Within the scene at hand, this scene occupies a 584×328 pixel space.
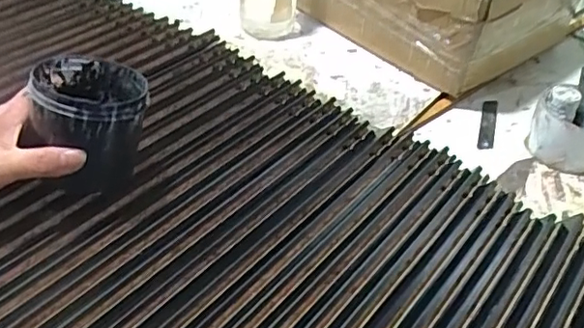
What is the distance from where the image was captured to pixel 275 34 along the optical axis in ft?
2.460

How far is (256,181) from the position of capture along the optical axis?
48.1 centimetres

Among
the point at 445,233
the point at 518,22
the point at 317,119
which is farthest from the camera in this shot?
the point at 518,22

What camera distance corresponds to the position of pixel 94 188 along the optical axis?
1.446 feet

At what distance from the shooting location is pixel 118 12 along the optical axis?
72.0 cm

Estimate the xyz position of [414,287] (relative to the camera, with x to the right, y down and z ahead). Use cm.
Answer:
(8.9, 9.1, 41.8)

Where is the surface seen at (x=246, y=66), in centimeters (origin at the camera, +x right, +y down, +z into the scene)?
(-4.9, -10.6, 61.6)

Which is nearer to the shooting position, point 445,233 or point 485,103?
point 445,233

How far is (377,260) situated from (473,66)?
0.319 m

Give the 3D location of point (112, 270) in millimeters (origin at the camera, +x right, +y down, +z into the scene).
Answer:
(-125, 75, 400)

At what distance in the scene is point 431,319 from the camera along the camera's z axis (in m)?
0.397

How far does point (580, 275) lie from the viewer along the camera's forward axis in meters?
0.436

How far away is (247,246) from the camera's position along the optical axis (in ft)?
1.410

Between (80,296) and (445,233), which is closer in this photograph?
(80,296)

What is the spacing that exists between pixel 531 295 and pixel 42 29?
0.580 metres

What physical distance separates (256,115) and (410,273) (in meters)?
0.217

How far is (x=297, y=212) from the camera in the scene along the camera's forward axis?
455 millimetres

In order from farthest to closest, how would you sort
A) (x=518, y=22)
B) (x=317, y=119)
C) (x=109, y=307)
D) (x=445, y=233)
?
(x=518, y=22) > (x=317, y=119) > (x=445, y=233) > (x=109, y=307)

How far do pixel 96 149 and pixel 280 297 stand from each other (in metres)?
0.171

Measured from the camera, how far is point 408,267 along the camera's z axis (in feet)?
1.417

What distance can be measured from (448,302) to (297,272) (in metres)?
0.110

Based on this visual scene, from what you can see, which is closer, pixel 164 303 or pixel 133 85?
pixel 164 303

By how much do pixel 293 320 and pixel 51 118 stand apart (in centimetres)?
21.7
